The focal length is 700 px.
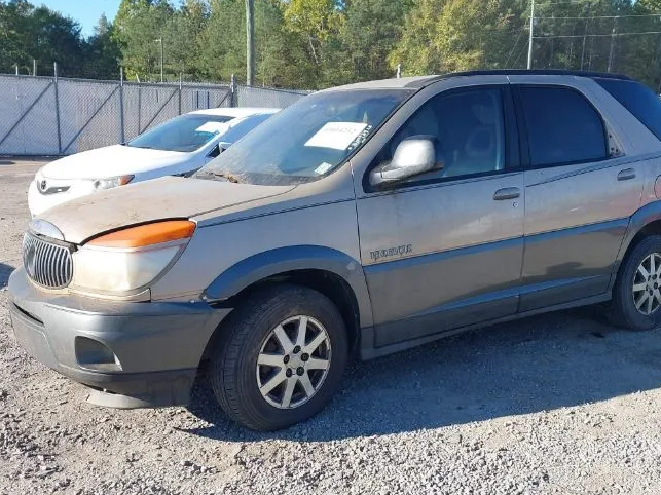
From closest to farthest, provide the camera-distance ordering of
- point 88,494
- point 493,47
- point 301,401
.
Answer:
1. point 88,494
2. point 301,401
3. point 493,47

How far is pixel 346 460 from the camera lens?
3.39m

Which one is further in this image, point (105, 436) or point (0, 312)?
point (0, 312)

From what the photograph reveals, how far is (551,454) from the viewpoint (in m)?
3.43

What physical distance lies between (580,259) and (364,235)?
72.4 inches

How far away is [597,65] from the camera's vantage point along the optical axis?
229ft

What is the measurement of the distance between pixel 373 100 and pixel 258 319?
1.65 metres

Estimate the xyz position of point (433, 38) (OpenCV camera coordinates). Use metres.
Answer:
(8.37, -16.97, 57.13)

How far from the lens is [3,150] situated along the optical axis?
2090 centimetres

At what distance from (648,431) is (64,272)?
124 inches

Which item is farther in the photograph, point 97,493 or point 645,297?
point 645,297

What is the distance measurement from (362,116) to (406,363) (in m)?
1.66

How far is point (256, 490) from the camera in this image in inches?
124

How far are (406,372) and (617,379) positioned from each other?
1349 mm

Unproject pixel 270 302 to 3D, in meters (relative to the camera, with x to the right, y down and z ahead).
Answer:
(-0.30, 0.28, 3.54)

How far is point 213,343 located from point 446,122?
1.94 m

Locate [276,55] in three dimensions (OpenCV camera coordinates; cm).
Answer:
(-475, -1681, 6237)

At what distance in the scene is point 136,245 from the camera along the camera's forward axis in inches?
131

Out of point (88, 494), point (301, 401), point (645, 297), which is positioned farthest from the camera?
point (645, 297)

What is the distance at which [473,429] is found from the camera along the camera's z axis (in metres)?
3.70

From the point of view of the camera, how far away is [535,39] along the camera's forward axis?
2465 inches

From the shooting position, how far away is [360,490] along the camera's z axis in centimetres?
312

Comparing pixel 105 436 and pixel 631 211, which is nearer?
pixel 105 436
